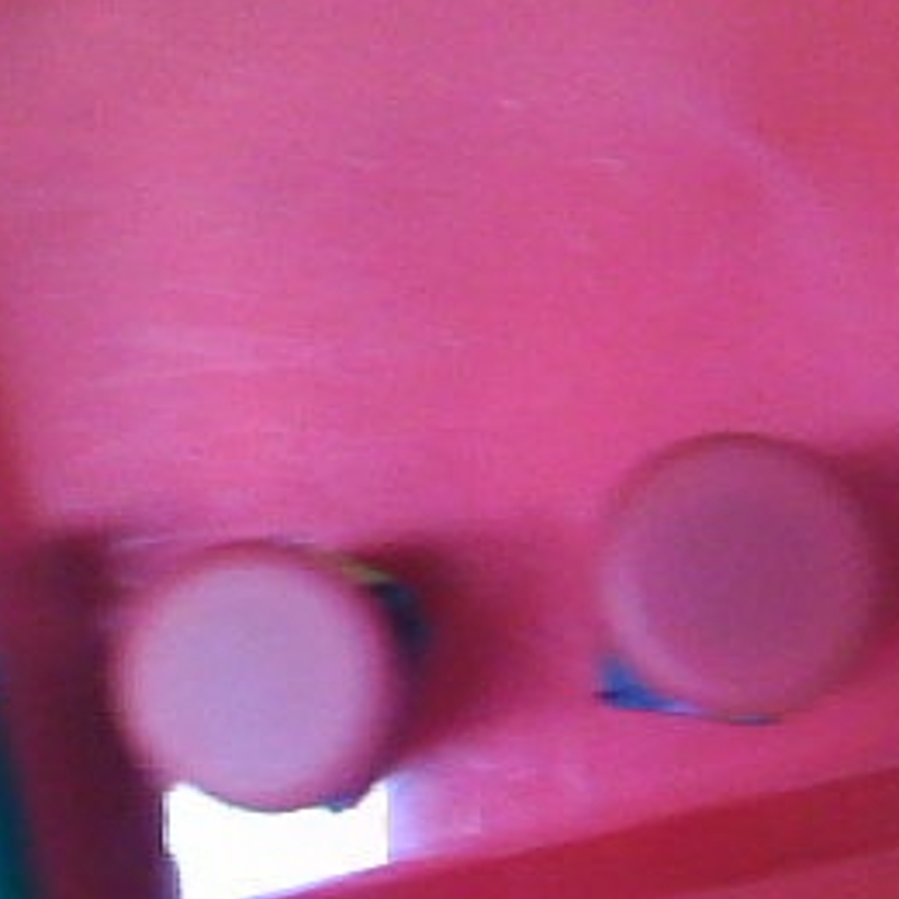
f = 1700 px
To reach the horizontal middle of the picture, the red button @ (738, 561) must slide left.
The horizontal direction the red tray @ (347, 233) must move in the image to reach the red button is right.
The answer for where the red tray @ (347, 233) is vertically in the image relative to the red button is up.
